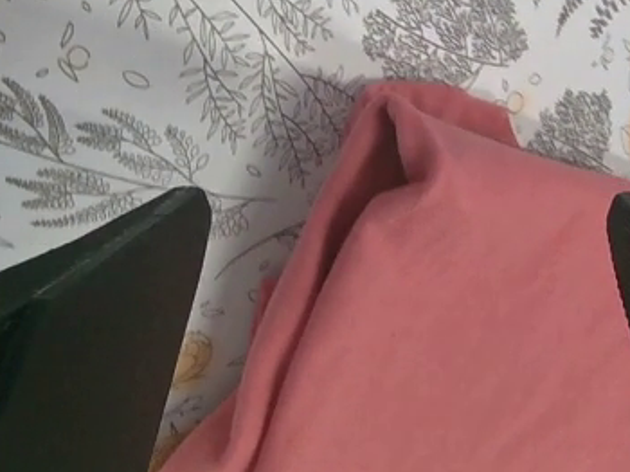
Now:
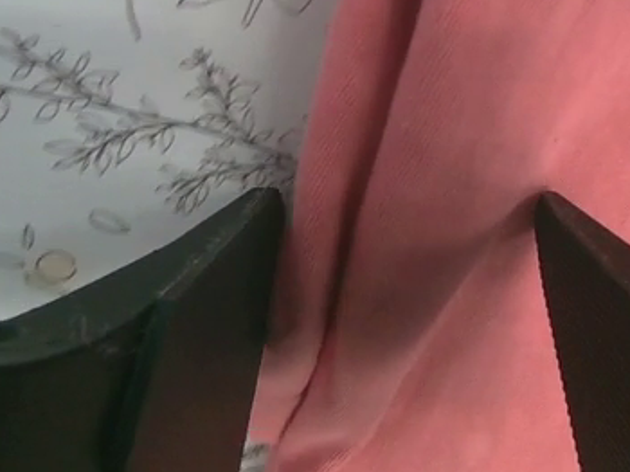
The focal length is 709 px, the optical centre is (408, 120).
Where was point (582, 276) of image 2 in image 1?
on the gripper
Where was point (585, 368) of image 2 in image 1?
on the gripper
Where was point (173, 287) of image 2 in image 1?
on the gripper
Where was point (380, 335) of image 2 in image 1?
out of view
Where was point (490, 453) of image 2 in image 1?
out of view
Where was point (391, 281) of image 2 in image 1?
out of view
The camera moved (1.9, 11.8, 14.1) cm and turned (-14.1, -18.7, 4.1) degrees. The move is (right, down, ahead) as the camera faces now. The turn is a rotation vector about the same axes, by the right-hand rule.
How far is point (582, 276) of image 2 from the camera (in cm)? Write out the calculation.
In image 1: it moves with the camera, so can't triangulate
Depth ≈ 10.6 cm
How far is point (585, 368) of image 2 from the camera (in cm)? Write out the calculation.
In image 1: it moves with the camera, so can't triangulate
Depth ≈ 10.3 cm
